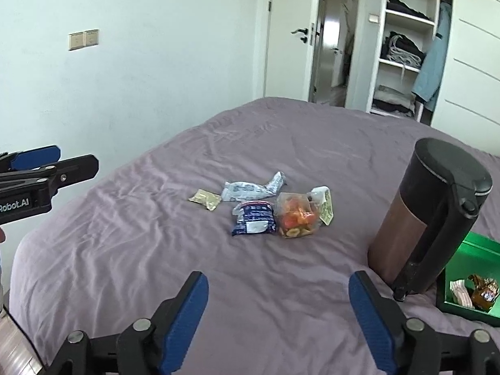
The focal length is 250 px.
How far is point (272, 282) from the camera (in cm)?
34.9
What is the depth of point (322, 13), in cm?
254.7
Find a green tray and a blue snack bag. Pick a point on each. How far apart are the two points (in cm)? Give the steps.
Green tray: pixel (482, 256), depth ≈ 41.5 cm
Blue snack bag: pixel (255, 216), depth ≈ 42.5 cm
Offset in the image plane ≈ 50.9 cm
Depth offset = 42.5 − 41.5 = 1.0 cm
Total distance = √(offset in the image plane² + depth offset²) = √(50.9² + 1.0²) = 50.9 cm
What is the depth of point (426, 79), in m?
1.203
